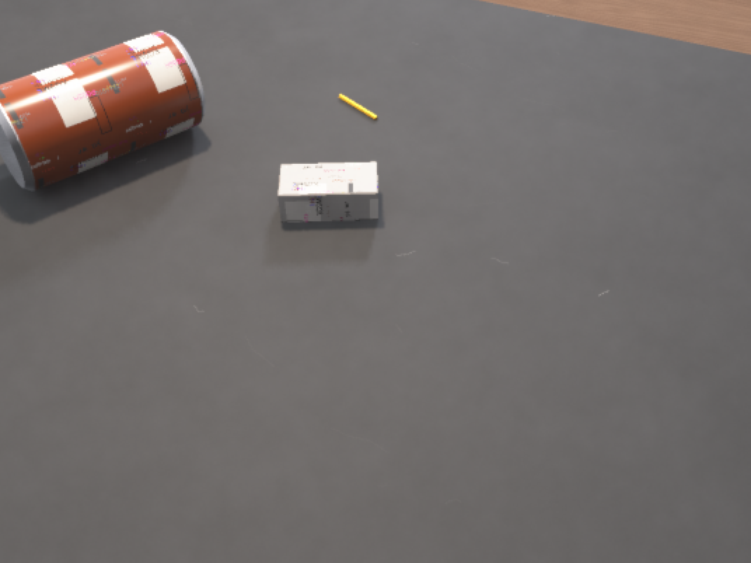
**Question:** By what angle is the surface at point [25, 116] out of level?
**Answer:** ~39°

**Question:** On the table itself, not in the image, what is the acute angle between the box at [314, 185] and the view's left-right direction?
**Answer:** ~1°

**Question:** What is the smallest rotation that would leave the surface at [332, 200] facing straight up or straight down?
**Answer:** ~88°

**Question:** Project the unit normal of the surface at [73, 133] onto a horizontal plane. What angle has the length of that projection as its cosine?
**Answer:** ~18°

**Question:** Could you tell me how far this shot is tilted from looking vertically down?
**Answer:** ~45°

